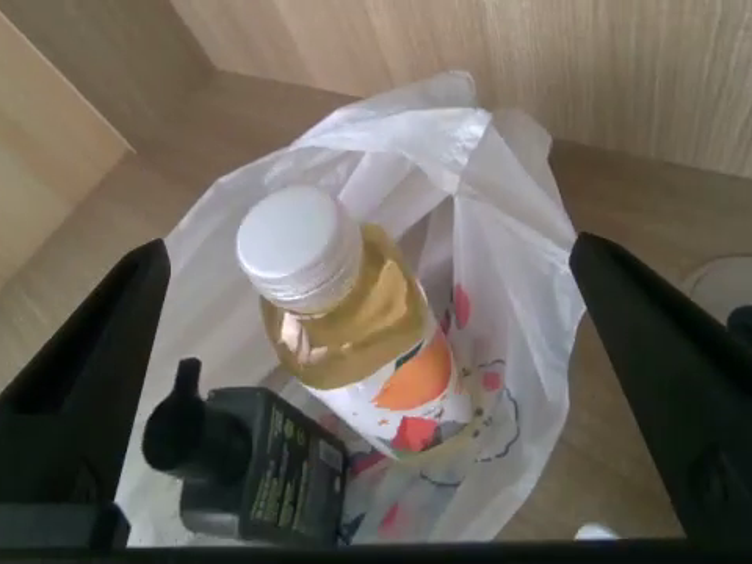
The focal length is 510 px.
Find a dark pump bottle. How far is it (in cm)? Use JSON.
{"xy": [259, 462], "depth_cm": 21.5}
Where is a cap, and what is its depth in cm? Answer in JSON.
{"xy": [298, 235], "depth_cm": 16.3}
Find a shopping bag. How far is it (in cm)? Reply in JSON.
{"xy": [475, 224], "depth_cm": 28.2}
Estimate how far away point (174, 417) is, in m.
0.193
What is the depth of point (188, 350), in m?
0.324
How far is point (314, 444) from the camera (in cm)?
25.9
